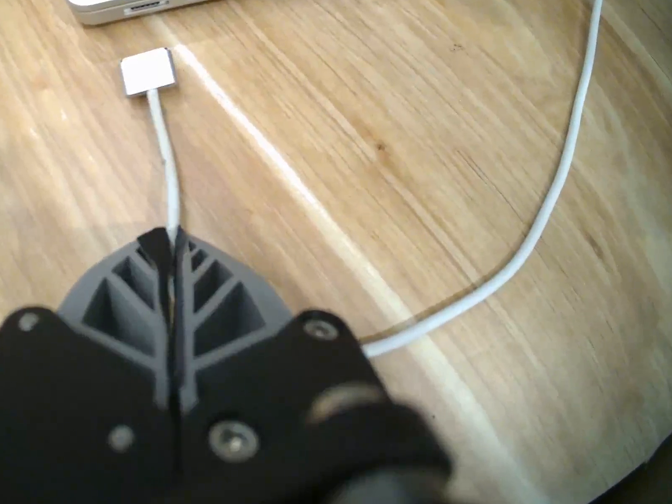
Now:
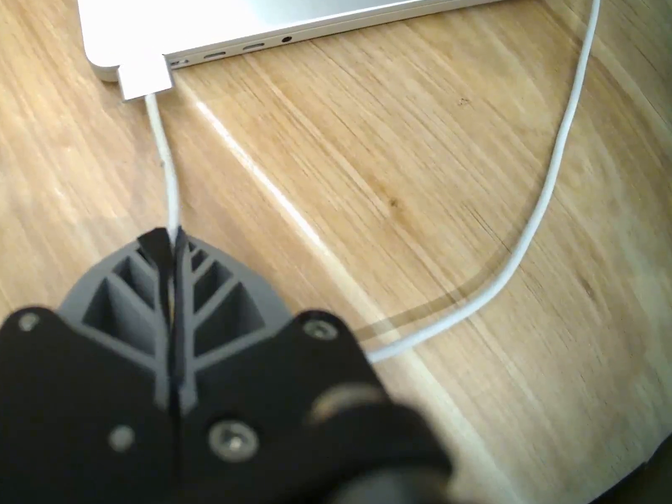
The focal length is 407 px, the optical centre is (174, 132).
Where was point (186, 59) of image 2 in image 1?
[166, 0]
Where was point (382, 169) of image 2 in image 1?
[369, 112]
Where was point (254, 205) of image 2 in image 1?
[233, 147]
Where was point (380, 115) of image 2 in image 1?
[368, 59]
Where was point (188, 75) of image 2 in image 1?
[170, 19]
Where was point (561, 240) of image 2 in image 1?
[564, 193]
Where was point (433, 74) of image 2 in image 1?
[424, 20]
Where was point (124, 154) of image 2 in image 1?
[102, 96]
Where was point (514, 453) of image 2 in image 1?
[517, 424]
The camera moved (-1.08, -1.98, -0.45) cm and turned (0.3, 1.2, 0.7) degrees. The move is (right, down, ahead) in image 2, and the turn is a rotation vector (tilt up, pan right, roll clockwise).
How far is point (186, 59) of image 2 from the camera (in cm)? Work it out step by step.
Match in image 1: (166, 0)
Lens distortion: small
Corrected for the turn = (166, 0) rotated by (-0.3, -1.2, -0.7) degrees = (156, 2)
Shift in y = 2 − 59 = -57 px
Pixels from centre = 2 − 132 = -130 px
Depth = (focal length × move down − pixels from centre × move ahead) ÷ shift = (407 × (-1.98) − (-130) × (-0.45)) ÷ (-57) = (-805.86 − 58.5) ÷ (-57) = -864.36 ÷ (-57) = 15.2 cm
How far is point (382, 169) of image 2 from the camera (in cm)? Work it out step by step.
Match in image 1: (369, 112)
Lens distortion: small
Corrected for the turn = (369, 112) rotated by (-0.3, -1.2, -0.7) degrees = (358, 112)
Shift in y = 112 − 169 = -57 px
Pixels from centre = 112 − 132 = -20 px
Depth = (focal length × move down − pixels from centre × move ahead) ÷ shift = (407 × (-1.98) − (-20) × (-0.45)) ÷ (-57) = (-805.86 − 9) ÷ (-57) = -814.86 ÷ (-57) = 14.3 cm
